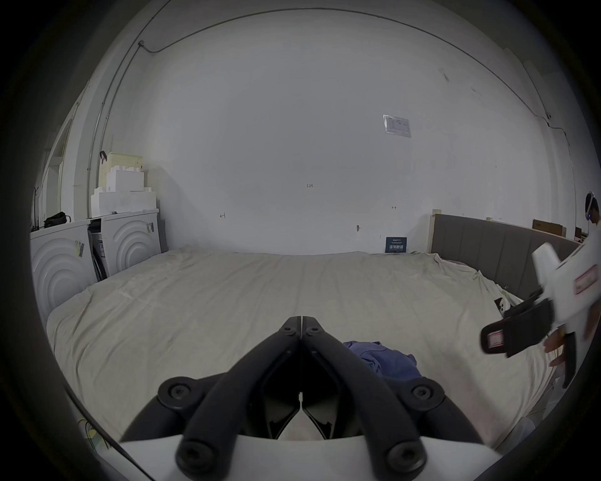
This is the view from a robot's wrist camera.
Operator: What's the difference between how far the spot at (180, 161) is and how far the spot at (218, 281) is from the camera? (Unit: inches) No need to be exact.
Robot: 18 inches
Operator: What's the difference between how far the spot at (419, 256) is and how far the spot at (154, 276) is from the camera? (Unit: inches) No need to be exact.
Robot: 13 inches
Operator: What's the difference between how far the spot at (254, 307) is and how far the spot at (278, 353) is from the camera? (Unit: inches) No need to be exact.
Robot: 18 inches
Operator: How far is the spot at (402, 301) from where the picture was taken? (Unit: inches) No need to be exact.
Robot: 21 inches
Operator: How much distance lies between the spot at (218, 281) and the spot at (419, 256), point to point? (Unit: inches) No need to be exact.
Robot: 47 inches
